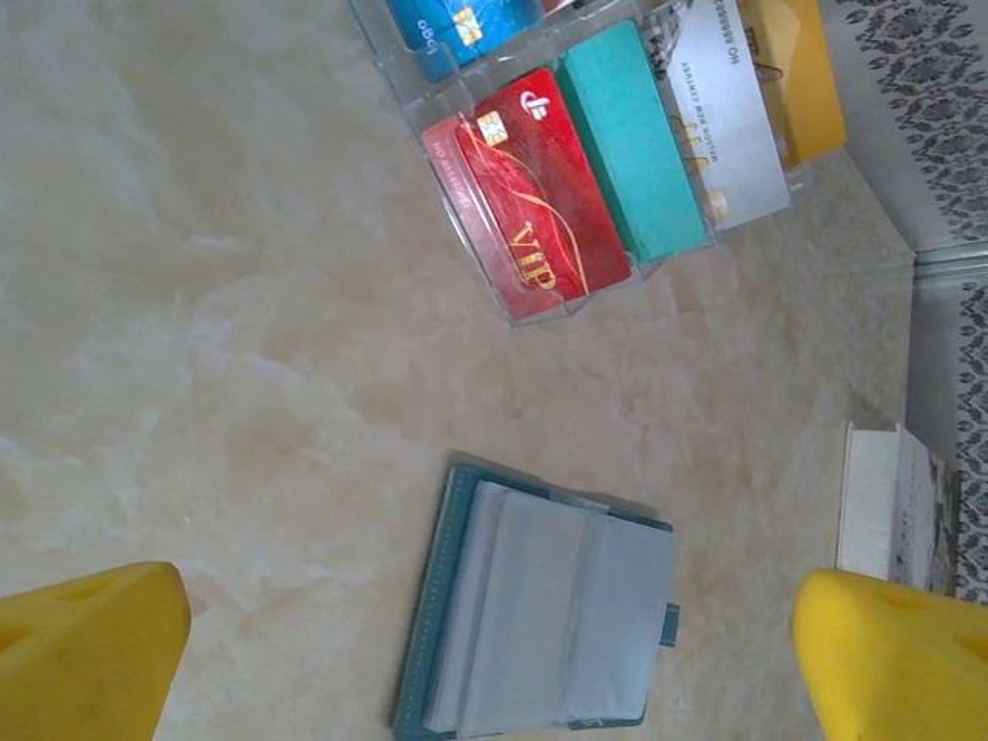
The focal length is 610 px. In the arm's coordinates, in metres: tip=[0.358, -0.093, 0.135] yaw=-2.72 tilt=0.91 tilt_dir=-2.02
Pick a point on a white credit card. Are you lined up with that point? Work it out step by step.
White credit card: pixel (707, 81)
Going straight down, the gripper lands at: (205, 511)
Gap right in the image ~ 0.137 m
Gap up in the image ~ 0.151 m
Image right, in the arm's axes = (cos(yaw), sin(yaw)) = (cos(-2.72), sin(-2.72)) = (-0.912, -0.409)
Image up, in the arm's axes = (-sin(yaw), cos(yaw)) = (0.409, -0.912)
Move = gap right * image right + gap up * image up = 0.137 * (-0.912, -0.409) + 0.151 * (0.409, -0.912) = (-0.063, -0.194) m
New position = tip + move = (0.358, -0.093) + (-0.063, -0.194) = (0.295, -0.287) m
Distance to move = sqrt((-0.063)**2 + (-0.194)**2) = 0.204 m
Lined up (within 0.02 m)? 0.204 >= 0.02, so no
